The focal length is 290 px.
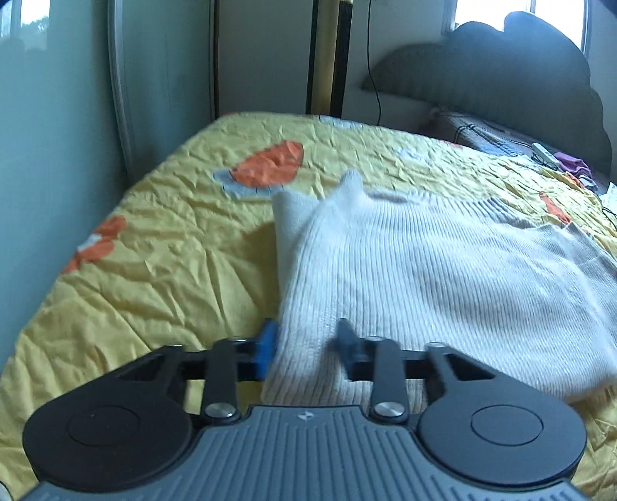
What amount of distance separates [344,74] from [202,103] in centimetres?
73.1

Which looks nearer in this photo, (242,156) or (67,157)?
(242,156)

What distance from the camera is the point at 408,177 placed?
44.3 centimetres

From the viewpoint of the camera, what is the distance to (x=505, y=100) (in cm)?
116.2

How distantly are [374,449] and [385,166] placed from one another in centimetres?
47.7

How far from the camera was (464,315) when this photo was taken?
7.51 inches

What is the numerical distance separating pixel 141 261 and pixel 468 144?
115.7 centimetres

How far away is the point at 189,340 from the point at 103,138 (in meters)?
0.738

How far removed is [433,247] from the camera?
25.3 centimetres

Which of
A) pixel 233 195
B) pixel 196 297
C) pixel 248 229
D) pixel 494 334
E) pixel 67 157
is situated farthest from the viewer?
pixel 67 157

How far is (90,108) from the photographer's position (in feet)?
1.696

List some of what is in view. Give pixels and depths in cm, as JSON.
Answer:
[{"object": "white ribbed sweater", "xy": [386, 270], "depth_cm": 22.3}, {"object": "yellow bedspread", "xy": [154, 251], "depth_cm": 25.4}]

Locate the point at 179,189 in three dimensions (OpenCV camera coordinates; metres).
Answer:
(-0.161, -0.085, 0.340)

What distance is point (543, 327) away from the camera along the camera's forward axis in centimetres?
17.4

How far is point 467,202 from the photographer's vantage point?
37.6 centimetres

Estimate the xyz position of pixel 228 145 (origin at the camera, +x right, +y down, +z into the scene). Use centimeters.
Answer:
(-13.6, -19.4, 47.2)

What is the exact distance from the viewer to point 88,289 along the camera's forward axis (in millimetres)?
210
